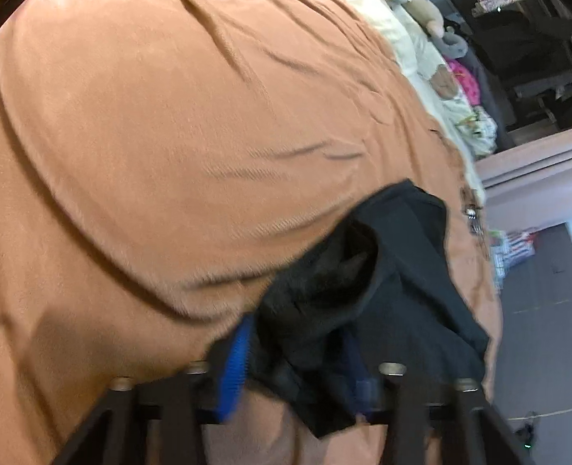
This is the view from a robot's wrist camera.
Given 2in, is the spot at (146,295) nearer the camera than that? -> No
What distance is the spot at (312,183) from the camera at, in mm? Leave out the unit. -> 168
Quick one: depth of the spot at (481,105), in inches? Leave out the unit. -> 42.4
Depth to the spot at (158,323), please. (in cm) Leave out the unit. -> 8.5
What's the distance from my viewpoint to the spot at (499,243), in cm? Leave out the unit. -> 112.0
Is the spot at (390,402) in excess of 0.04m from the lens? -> Yes
